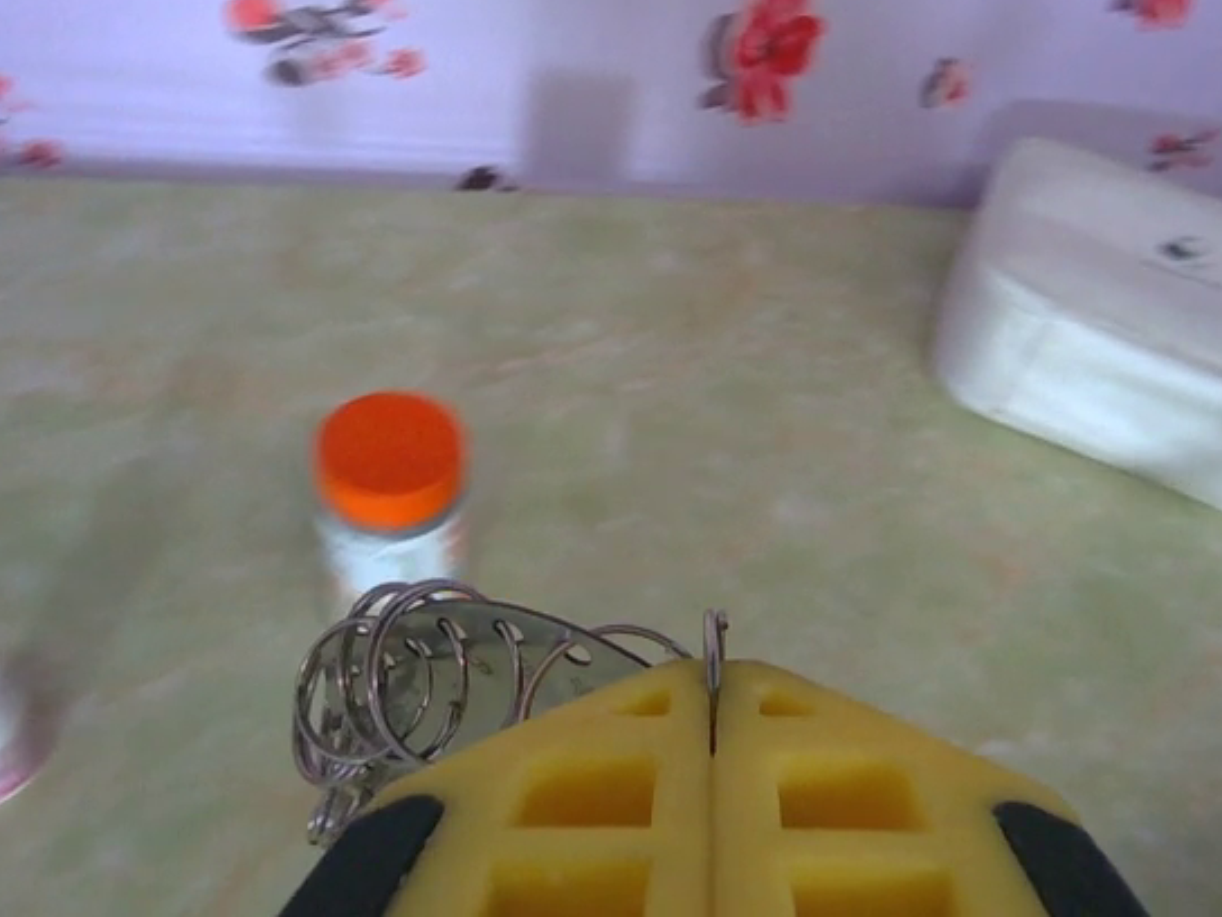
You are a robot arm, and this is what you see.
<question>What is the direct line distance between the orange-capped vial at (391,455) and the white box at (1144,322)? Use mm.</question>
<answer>414</answer>
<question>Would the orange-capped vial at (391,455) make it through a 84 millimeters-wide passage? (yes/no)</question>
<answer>Yes.</answer>
